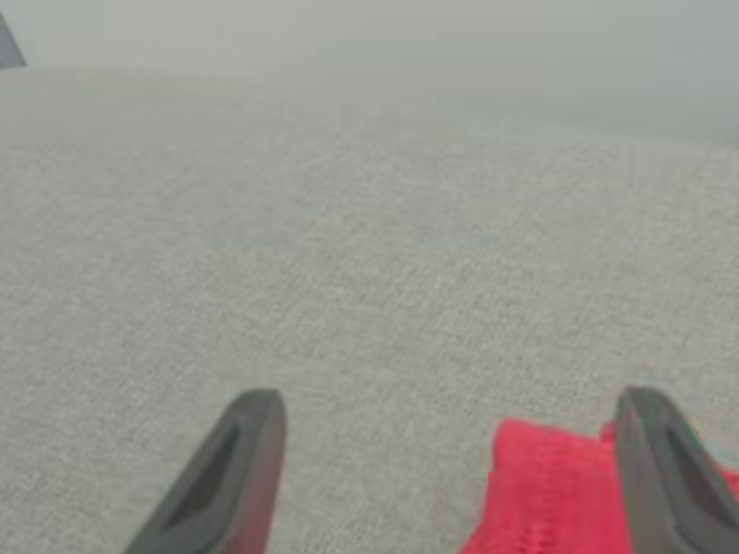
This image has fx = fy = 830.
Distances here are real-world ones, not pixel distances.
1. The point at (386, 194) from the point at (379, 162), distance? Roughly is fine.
About 3 cm.
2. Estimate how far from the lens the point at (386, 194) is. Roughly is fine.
About 38 cm.
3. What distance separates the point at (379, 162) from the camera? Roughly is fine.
About 40 cm.
